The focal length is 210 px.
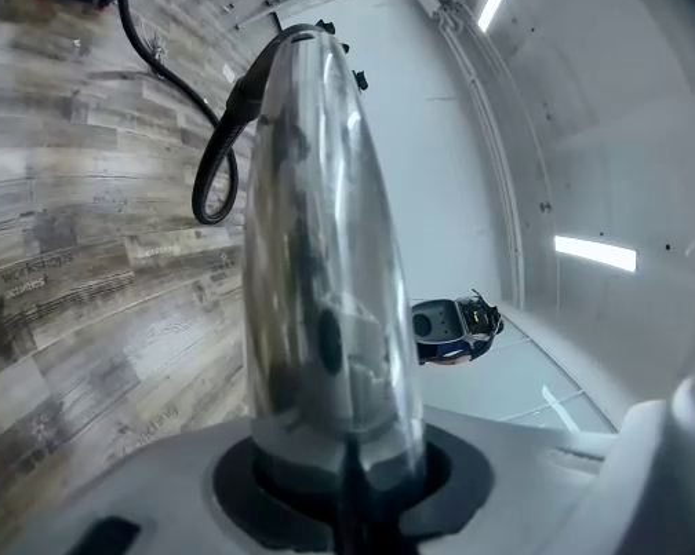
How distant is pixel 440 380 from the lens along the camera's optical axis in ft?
7.205

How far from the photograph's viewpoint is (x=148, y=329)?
451 millimetres

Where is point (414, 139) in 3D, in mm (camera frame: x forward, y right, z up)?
(3127, 1106, 2313)

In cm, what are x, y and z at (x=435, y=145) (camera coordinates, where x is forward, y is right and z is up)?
(309.9, 144.9, 222.9)

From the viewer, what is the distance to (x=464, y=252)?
3.430m

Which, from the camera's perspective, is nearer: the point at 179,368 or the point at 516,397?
the point at 179,368

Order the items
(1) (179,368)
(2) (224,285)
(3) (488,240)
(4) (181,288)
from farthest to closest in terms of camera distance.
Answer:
1. (3) (488,240)
2. (2) (224,285)
3. (4) (181,288)
4. (1) (179,368)

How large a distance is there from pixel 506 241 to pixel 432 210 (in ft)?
4.935

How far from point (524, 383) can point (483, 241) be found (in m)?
2.459

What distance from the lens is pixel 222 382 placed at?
2.134 feet

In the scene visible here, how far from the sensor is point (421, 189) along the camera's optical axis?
330.7 centimetres

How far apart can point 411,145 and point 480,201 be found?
1496mm

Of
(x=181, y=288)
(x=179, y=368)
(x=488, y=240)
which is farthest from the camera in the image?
(x=488, y=240)

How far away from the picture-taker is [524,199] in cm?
284.3

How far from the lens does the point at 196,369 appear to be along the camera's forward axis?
0.566 metres

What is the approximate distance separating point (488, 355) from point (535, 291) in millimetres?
2005

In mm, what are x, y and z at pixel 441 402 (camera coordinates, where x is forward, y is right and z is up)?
(1877, 1010, -1308)

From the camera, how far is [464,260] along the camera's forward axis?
345.8cm

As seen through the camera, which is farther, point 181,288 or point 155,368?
point 181,288

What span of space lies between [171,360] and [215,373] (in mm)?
184

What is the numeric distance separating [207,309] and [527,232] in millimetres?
4352

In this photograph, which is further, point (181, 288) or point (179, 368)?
point (181, 288)

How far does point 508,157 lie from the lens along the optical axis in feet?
9.000
